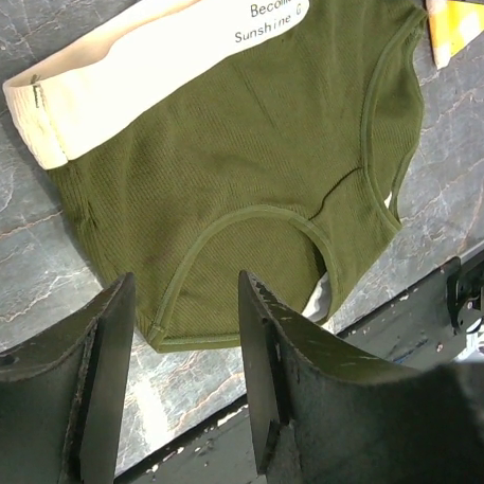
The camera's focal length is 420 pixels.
**Question:** How far am I from the dark olive-green underwear, measured at the fingertips?
**Answer:** 13.2 cm.

**Question:** How far does the TCP still need to travel forward to reach the level of the cream-white elastic waistband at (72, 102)?
**Answer:** 7.1 cm or so.

**Question:** Which way is the cream-white elastic waistband from the gripper, left or right?
**Answer:** Left.

